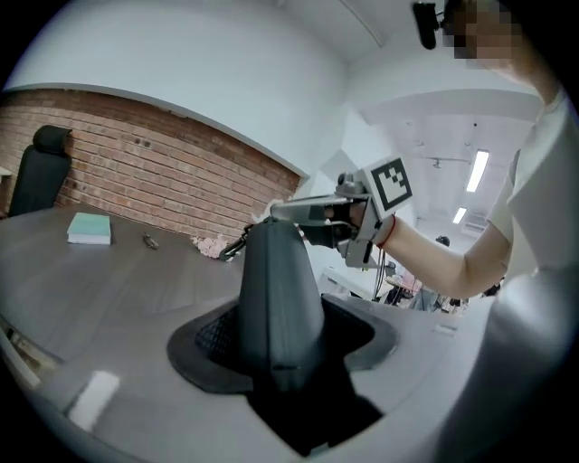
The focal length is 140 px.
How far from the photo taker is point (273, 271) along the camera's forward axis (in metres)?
0.102

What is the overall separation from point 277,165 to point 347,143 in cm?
54.3

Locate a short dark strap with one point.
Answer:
(232, 248)

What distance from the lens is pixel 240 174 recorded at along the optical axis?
84.2 centimetres

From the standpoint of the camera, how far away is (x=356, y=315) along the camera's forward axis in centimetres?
7.1

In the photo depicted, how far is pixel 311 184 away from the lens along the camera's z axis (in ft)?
3.175

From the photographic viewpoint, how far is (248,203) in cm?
91.7

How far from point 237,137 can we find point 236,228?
0.584 m

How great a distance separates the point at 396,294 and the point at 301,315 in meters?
3.077

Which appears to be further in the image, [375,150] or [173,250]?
[375,150]

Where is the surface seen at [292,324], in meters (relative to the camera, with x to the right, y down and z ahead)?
(0.004, 0.061, 0.077)

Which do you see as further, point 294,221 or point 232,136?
point 232,136

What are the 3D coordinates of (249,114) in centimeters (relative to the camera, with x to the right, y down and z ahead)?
(-21.9, -67.6, 65.0)

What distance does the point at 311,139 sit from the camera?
931 mm

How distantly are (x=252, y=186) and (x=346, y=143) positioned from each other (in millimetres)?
725

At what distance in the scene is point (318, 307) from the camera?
0.094 metres

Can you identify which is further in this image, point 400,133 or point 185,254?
point 400,133

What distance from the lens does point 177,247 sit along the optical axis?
53.4 cm
